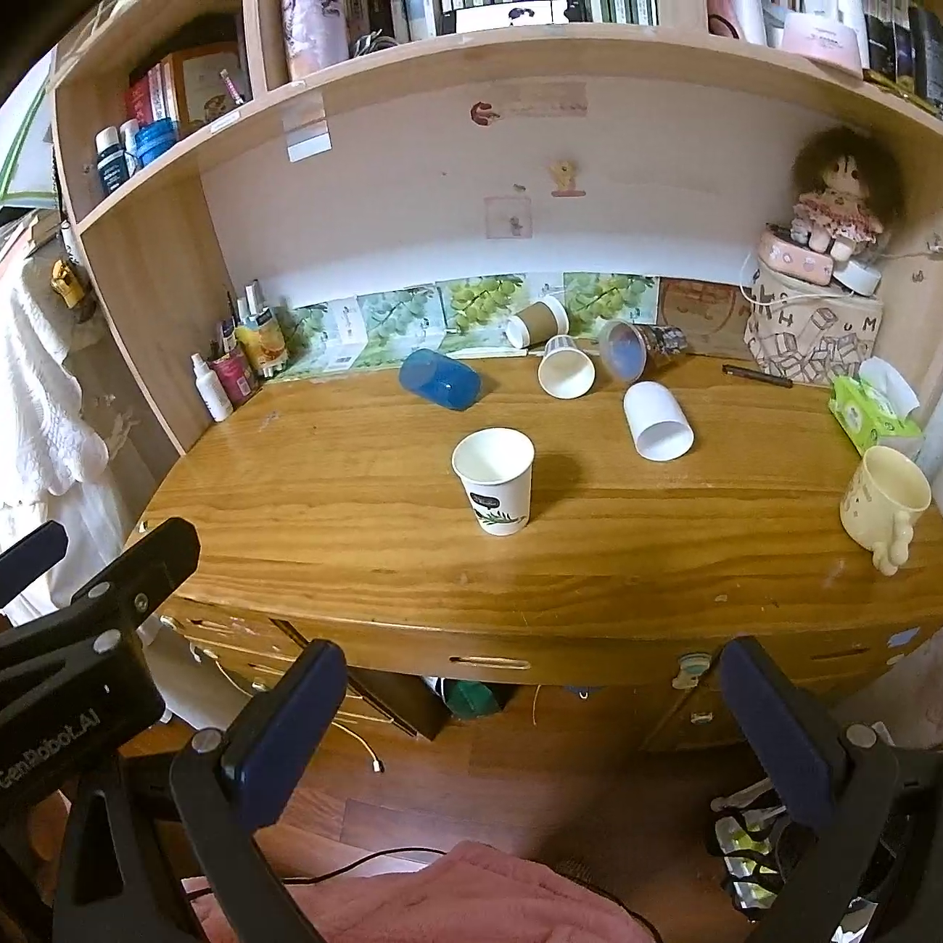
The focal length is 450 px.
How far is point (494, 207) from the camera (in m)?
0.563
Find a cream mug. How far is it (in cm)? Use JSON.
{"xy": [884, 504], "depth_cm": 33.6}
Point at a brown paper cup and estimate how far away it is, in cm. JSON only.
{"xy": [537, 321], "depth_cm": 64.1}
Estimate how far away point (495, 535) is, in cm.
43.8
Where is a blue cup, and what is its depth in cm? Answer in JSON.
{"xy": [442, 381], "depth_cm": 55.0}
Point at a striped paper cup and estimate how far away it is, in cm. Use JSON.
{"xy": [566, 366], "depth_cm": 56.0}
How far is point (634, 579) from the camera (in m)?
0.394
